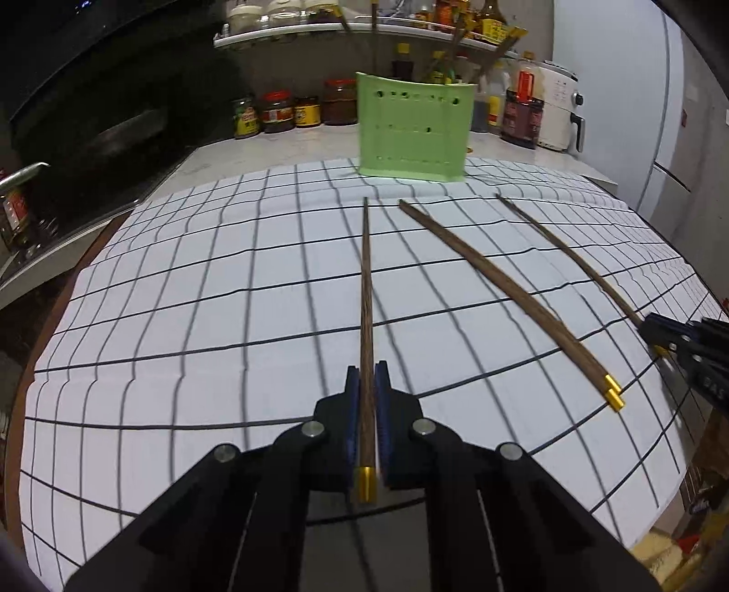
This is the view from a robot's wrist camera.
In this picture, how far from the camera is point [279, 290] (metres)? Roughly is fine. 0.17 m
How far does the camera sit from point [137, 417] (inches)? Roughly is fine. 4 in
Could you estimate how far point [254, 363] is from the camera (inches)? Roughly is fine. 5 in
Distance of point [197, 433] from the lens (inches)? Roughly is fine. 4 in
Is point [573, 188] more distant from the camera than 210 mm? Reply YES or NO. YES
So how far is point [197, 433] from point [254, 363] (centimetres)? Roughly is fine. 5 cm
